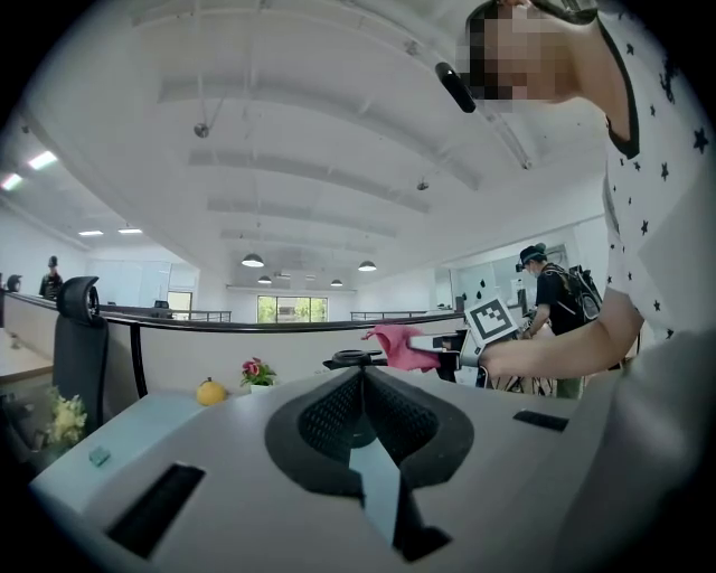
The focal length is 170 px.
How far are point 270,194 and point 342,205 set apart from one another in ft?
5.812

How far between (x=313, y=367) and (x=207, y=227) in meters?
5.191

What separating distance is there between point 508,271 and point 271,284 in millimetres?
7614

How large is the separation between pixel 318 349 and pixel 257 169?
3.433 metres

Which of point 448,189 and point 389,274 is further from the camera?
point 389,274

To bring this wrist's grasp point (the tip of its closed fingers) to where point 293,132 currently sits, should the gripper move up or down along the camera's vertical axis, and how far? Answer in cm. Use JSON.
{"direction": "up", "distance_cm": 244.3}

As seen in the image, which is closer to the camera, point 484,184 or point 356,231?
point 484,184

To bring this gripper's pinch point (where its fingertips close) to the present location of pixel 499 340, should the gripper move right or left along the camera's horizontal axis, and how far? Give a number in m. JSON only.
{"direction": "right", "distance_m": 0.202}

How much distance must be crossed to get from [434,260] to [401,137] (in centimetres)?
303.0

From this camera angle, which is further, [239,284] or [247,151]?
[239,284]

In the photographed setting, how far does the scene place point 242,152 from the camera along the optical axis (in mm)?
2169

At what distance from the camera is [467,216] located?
11.177ft

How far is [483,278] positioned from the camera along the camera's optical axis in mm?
4457

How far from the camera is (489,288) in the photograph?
4.284 m

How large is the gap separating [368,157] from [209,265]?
16.310 ft

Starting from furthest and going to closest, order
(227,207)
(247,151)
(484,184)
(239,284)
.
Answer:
(239,284)
(227,207)
(484,184)
(247,151)

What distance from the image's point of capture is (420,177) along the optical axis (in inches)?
121.48

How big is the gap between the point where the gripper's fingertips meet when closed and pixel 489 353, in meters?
0.218

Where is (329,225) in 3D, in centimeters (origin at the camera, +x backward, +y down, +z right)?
(-456.6, -167.4, -83.3)

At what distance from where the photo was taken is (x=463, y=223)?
3495 millimetres

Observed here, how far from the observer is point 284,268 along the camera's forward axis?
583.8 centimetres

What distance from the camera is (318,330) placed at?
664 mm

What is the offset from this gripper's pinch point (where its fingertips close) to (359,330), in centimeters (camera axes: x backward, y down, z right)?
(-63.2, 15.2, -0.6)

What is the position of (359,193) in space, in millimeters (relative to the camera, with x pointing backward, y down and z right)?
(-3601, -2112, 12)

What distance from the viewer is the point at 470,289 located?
4.787 meters

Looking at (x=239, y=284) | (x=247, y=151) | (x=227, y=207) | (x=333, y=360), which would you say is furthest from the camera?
(x=239, y=284)

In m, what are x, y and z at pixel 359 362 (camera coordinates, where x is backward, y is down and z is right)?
(-0.355, 0.171, 0.001)
